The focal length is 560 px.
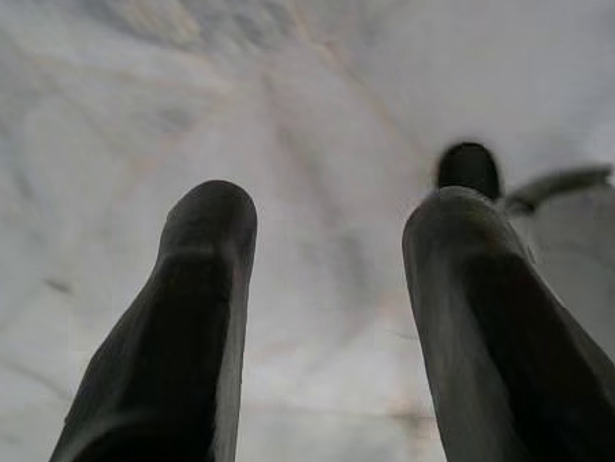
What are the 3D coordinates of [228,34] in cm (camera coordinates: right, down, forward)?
(-9.0, -22.5, 62.1)

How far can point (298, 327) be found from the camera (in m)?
0.664

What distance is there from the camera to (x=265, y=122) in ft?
2.073

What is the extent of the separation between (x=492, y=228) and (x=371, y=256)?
562mm

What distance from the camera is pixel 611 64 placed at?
0.593m

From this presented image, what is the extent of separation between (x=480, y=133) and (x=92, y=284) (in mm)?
495

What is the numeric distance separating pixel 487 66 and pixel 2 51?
579 millimetres

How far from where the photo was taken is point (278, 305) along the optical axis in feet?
2.172

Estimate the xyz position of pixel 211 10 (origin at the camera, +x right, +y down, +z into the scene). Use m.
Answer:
(-0.110, -0.253, 0.619)

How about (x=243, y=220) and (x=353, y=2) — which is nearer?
(x=243, y=220)

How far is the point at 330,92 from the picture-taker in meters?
0.621

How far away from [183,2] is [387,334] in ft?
1.480

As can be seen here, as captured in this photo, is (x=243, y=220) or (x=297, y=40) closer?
(x=243, y=220)

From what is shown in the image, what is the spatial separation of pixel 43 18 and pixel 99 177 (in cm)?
20.3

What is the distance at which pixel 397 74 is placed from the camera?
0.612 meters

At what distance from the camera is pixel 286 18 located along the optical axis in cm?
61.3

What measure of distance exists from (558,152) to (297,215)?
296 millimetres

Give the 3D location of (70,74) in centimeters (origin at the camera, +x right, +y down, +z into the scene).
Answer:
(-28.4, -18.7, 64.6)

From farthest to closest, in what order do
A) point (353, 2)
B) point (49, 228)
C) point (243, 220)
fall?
point (49, 228) > point (353, 2) > point (243, 220)

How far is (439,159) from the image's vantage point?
0.621 m

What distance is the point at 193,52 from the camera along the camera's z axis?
2.058 ft

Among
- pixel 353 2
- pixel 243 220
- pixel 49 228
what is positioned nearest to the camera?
pixel 243 220
